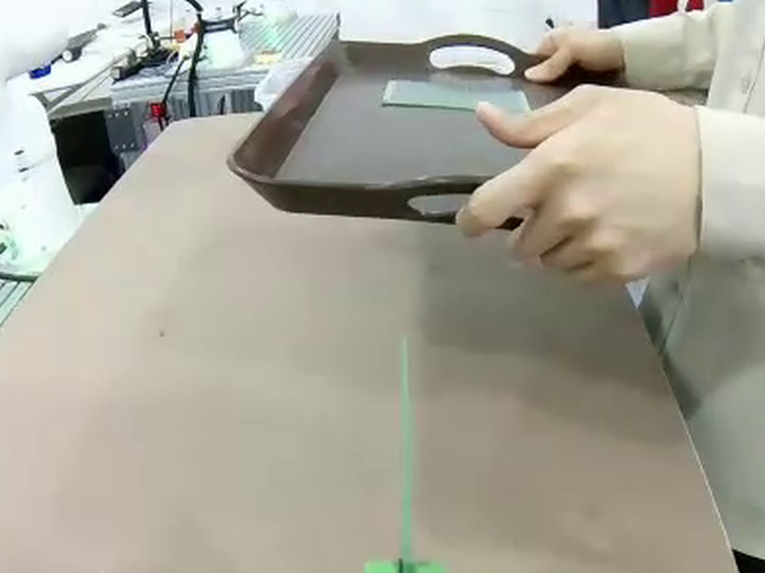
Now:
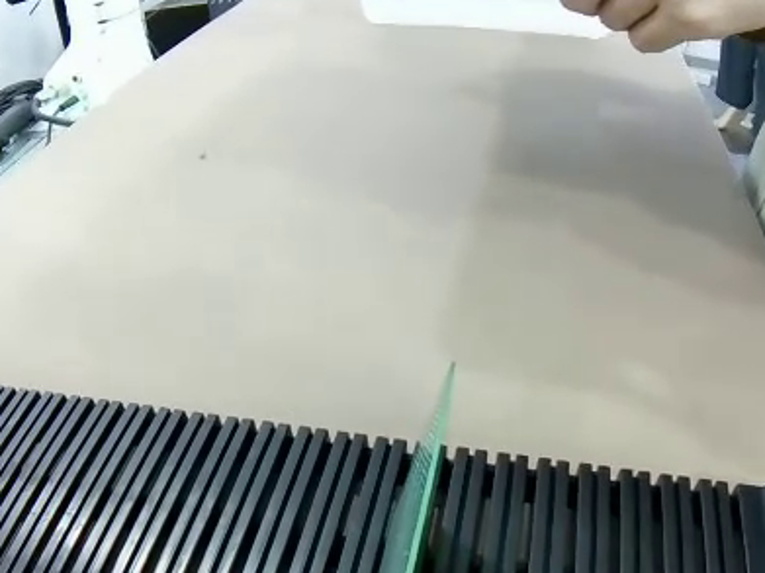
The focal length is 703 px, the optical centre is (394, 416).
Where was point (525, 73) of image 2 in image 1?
hidden
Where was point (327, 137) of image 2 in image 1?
[273, 311]
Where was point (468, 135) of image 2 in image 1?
[397, 298]
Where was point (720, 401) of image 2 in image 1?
[640, 535]
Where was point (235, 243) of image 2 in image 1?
[217, 434]
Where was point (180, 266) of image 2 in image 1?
[174, 461]
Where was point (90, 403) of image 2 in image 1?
out of view
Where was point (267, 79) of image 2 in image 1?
[201, 242]
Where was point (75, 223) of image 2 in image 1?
[60, 416]
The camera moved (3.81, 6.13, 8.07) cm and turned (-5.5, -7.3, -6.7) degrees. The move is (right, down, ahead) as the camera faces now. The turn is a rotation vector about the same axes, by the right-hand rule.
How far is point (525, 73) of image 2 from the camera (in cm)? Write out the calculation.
In image 1: hidden, so can't triangulate
Depth ≈ 61.2 cm
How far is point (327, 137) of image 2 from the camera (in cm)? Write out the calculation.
In image 1: (273, 311)
Lens distortion: too large to triangulate
Depth ≈ 51.8 cm
